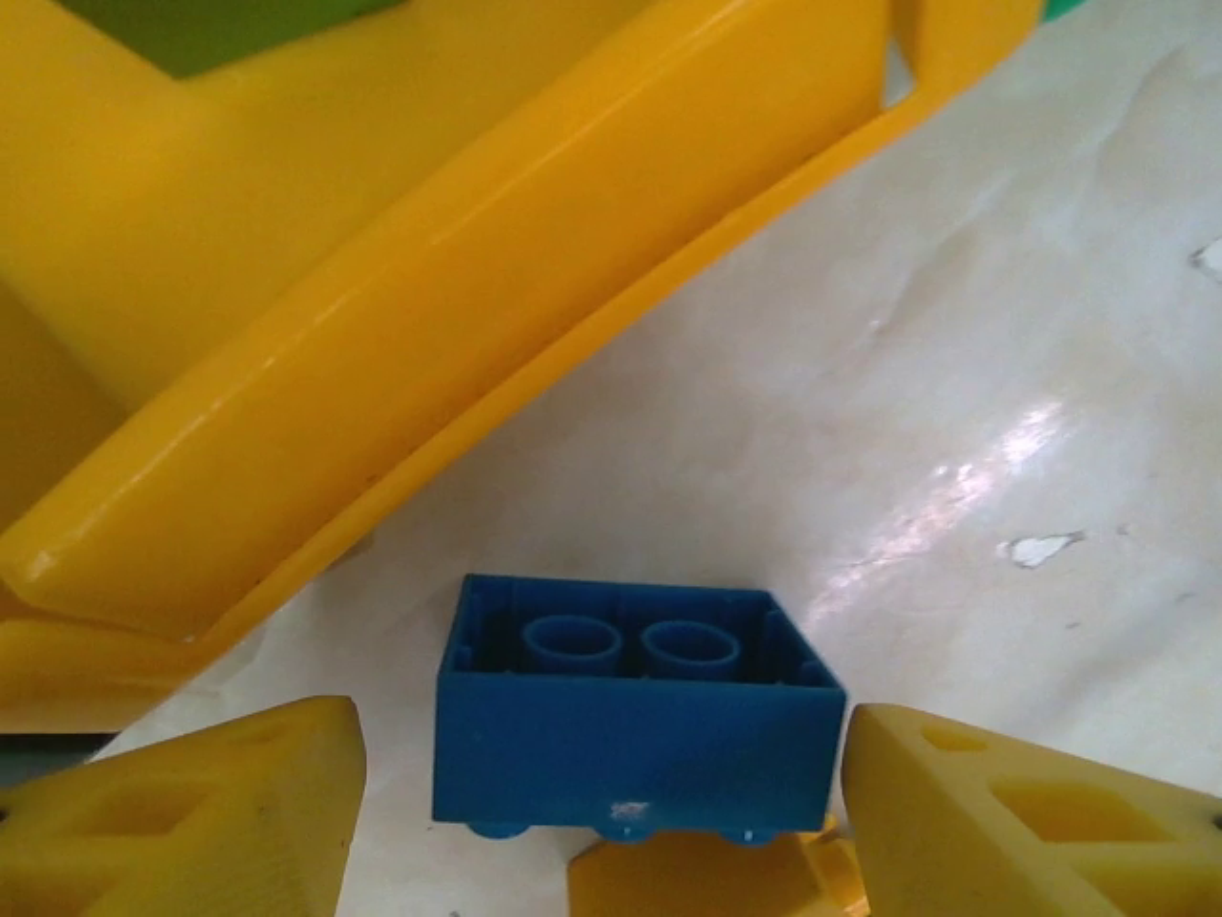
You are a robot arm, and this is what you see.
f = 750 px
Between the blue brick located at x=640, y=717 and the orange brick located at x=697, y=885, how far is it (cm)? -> approximately 3.7 cm
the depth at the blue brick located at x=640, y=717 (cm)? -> approximately 8.5 cm
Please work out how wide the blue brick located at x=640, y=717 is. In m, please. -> approximately 0.047 m
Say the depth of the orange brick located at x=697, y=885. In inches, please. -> approximately 4.1 in
